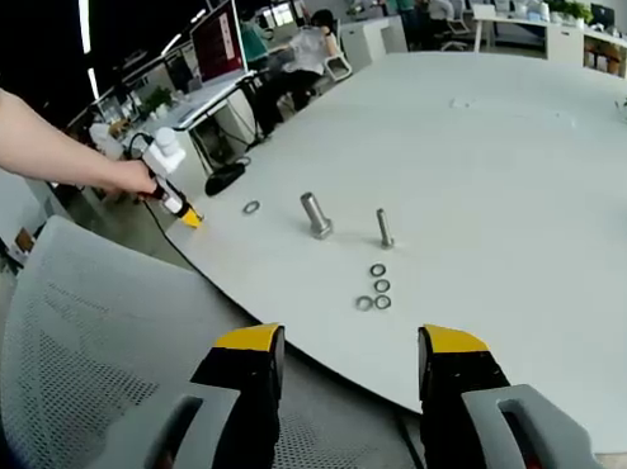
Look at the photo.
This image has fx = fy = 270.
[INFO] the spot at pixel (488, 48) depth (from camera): 2694 millimeters.
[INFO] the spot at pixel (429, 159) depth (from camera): 399 millimeters.
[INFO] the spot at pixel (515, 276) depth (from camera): 222 millimeters.
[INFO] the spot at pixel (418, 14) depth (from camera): 2605 millimeters.
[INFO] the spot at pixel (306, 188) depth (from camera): 462 millimeters.
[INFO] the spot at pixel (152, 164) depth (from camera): 381 millimeters.
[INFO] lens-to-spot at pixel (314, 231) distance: 374 millimeters.
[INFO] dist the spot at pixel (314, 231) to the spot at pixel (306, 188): 117 millimeters.
